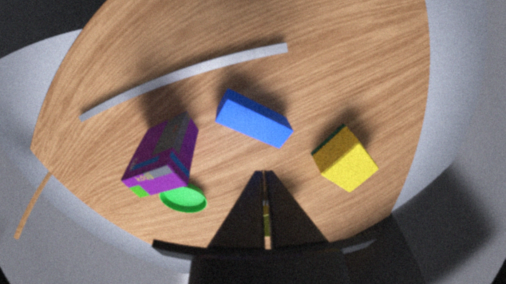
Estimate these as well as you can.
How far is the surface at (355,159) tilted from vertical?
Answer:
90 deg
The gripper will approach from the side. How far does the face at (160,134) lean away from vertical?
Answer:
0 deg
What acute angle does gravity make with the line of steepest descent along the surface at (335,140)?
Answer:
2 deg
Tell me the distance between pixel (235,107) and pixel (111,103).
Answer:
13.5 centimeters
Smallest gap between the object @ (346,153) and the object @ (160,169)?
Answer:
14.2 centimeters
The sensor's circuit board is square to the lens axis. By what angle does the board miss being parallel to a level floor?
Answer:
39 deg
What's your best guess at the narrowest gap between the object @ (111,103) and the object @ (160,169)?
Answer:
3.4 centimeters
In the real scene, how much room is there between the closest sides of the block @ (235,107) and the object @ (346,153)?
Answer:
6.2 centimeters
